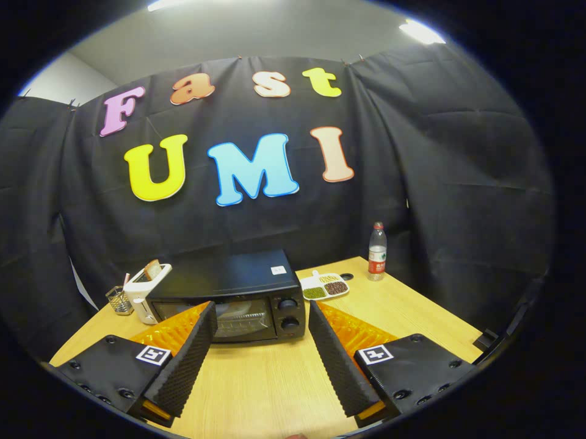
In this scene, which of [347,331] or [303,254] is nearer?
[347,331]

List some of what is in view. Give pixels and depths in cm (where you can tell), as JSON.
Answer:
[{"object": "bench", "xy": [268, 384]}, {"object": "white toaster", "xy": [146, 292]}, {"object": "small glass cup", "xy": [118, 300]}, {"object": "toaster oven", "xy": [237, 299], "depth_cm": 31.5}, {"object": "water bottle", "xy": [377, 251]}]

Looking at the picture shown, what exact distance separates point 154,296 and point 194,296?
9.1cm

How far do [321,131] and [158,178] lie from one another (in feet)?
2.54

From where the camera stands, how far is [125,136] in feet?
1.97

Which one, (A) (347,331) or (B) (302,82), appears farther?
(B) (302,82)

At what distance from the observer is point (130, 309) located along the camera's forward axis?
1.332ft

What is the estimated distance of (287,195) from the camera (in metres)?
0.83

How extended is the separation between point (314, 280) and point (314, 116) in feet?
2.67

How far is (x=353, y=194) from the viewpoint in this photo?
0.91 m

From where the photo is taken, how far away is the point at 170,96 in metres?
0.63

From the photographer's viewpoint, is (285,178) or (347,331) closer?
(347,331)

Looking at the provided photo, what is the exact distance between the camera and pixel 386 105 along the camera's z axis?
0.72m

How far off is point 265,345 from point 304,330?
9.8cm

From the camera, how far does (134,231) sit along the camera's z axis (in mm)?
674

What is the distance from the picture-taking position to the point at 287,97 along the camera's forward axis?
77.0 centimetres

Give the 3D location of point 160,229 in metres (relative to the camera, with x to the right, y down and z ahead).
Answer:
(-0.567, 0.049, 0.711)

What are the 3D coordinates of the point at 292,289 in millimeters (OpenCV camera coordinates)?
(2, 144, 334)
